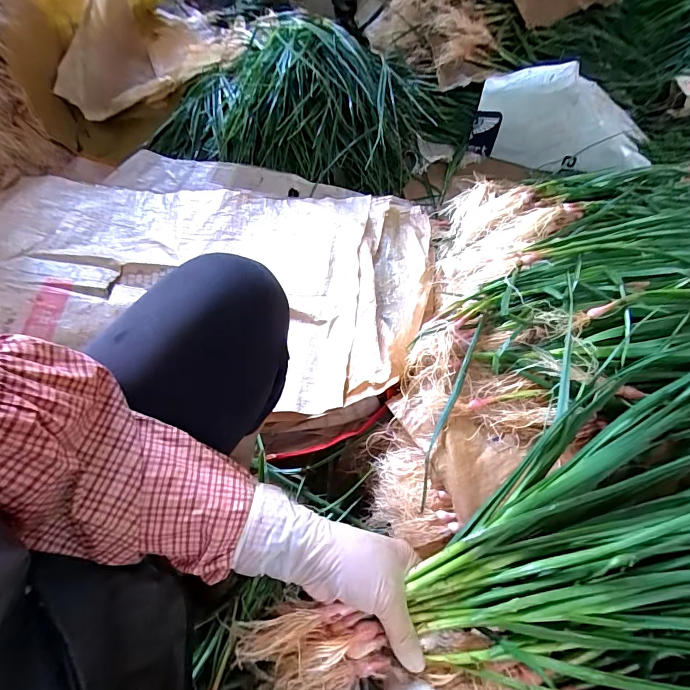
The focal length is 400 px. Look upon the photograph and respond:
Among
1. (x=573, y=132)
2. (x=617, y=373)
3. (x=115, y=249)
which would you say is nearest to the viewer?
(x=617, y=373)

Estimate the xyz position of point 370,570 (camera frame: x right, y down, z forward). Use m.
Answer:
(0.019, 0.173, 0.307)

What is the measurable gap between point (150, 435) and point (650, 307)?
0.59m

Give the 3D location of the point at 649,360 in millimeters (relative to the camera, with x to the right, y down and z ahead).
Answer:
(366, 19, 481)

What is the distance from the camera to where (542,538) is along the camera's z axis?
0.36 m

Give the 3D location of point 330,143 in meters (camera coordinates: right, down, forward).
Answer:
(-0.035, -0.486, 0.966)

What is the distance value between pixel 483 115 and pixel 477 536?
3.560 ft

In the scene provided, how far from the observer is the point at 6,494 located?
9.02 inches

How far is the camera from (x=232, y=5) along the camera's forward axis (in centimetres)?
120.4

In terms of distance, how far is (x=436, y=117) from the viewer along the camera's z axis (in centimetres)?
107.4

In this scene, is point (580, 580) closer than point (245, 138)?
Yes

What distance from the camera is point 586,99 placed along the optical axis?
1.04 meters

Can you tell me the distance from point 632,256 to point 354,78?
2.468 ft

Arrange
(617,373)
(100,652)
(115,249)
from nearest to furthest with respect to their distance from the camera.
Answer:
(100,652)
(617,373)
(115,249)

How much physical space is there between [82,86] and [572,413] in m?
1.23

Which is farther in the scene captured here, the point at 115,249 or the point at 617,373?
the point at 115,249

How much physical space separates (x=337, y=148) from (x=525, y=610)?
980 millimetres

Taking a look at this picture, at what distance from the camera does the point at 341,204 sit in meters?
0.92

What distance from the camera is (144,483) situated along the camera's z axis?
0.29m

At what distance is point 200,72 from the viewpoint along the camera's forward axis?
1082 millimetres

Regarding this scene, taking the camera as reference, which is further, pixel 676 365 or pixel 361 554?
pixel 676 365

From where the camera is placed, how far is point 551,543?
355 millimetres

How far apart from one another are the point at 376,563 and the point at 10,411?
26.6 centimetres
